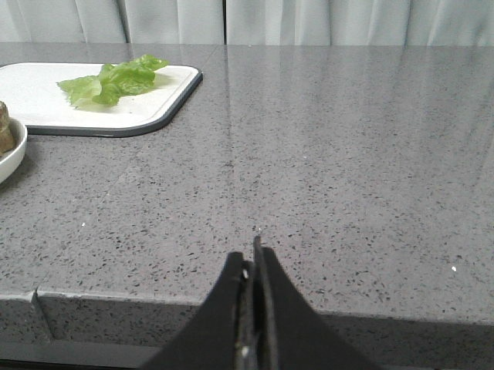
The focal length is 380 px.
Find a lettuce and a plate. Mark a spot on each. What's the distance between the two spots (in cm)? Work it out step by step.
Lettuce: at (131, 77), depth ≈ 47.0 cm
Plate: at (32, 94), depth ≈ 46.6 cm
Offset across the image ≈ 12.1 cm
Depth offset = 47.0 - 46.6 = 0.4 cm
Straight-line distance = √(offset across the image² + depth offset²) = √(12.1² + 0.4²) = 12.1 cm
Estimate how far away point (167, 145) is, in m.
0.354
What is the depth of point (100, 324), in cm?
20.4
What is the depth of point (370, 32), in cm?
71.0
